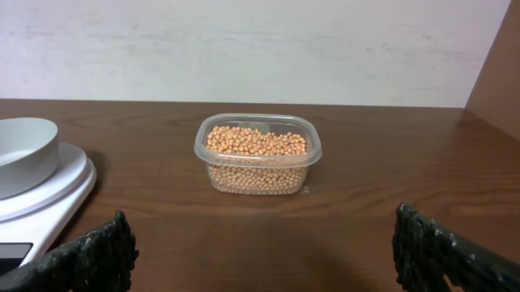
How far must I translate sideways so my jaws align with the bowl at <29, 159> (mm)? Looks like 238 millimeters left.
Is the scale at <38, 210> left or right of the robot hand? left
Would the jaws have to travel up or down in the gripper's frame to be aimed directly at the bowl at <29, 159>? It's down.
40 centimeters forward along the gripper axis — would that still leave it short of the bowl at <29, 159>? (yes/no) No
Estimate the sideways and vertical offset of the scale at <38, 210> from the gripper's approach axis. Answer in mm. Shift 242 millimeters left and 114 millimeters down.
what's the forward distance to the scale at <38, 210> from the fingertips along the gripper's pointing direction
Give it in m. 0.158 meters forward.
